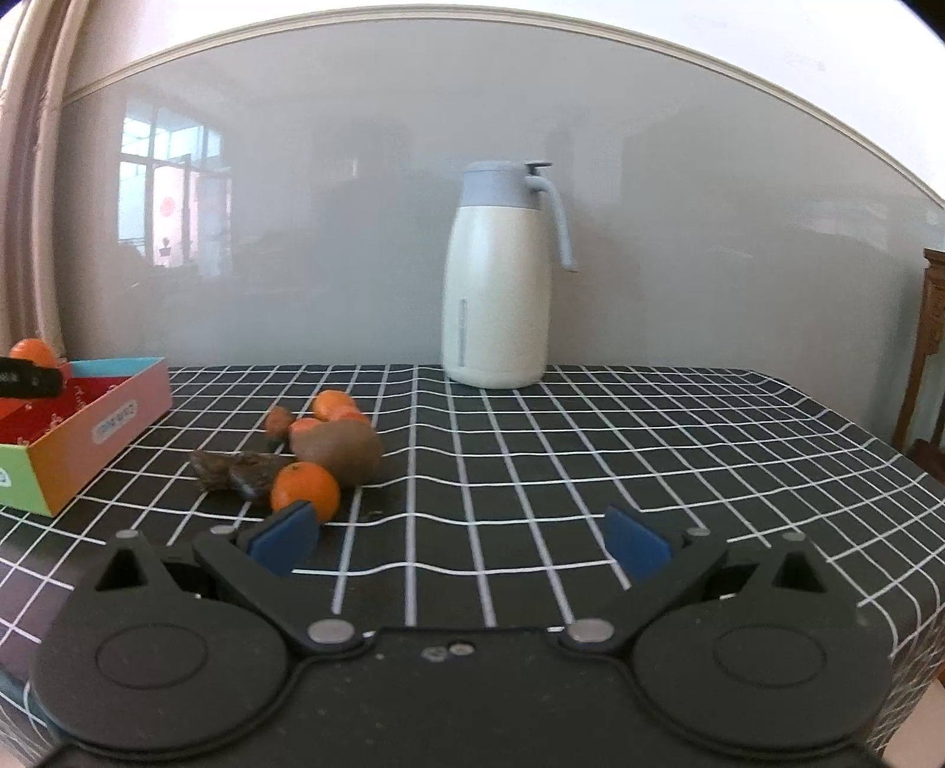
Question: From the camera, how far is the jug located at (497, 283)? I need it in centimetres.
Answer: 46.0 cm

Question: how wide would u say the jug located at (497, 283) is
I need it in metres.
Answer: 0.119 m

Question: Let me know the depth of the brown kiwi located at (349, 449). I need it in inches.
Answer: 11.1 in

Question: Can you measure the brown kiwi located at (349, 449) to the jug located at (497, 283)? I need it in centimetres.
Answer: 26.2 cm

